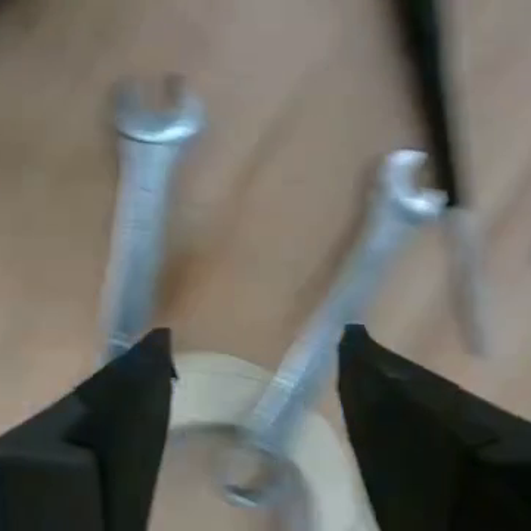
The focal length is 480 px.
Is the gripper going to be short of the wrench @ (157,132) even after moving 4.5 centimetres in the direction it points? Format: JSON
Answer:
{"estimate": true}
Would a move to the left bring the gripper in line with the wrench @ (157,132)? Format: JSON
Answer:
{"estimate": true}
